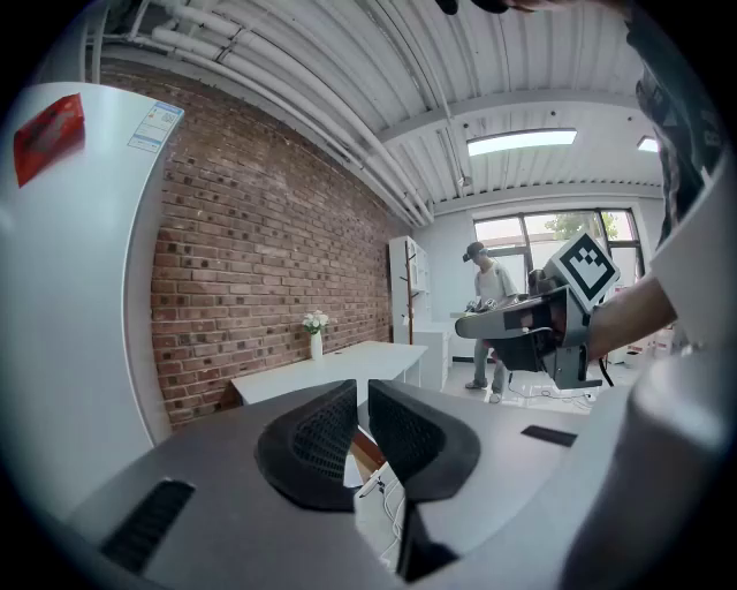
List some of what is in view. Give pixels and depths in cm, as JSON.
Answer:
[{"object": "desk", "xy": [335, 367], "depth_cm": 95.3}]

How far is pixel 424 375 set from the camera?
5.941ft

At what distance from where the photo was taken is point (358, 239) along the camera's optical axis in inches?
66.72

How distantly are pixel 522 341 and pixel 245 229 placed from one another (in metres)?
1.13

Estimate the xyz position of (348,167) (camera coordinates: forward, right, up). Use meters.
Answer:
(1.597, -0.187, 1.346)

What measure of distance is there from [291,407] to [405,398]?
59 millimetres

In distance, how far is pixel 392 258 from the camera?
2154mm

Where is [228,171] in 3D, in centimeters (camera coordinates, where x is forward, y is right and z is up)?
(68.7, -75.8, 68.3)

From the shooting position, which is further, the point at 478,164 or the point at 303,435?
the point at 478,164

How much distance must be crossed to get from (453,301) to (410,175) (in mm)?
2161

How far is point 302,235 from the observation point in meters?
1.13

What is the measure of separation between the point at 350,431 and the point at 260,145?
57.60 inches

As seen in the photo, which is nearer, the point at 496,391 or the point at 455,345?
the point at 496,391

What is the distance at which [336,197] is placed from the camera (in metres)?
1.46

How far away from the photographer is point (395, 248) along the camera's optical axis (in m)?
2.14

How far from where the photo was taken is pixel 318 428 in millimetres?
72

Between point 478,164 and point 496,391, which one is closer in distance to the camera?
point 496,391

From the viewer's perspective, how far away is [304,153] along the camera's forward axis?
114.2cm
